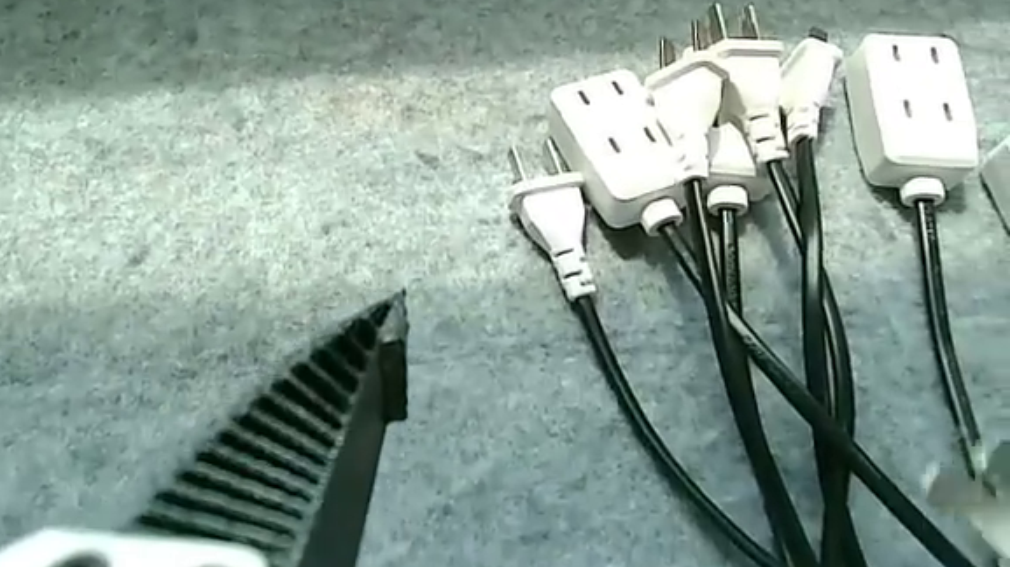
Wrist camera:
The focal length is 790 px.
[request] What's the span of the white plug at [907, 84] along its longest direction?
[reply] ~5.4 cm
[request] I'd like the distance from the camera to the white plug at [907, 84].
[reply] ~24.6 cm
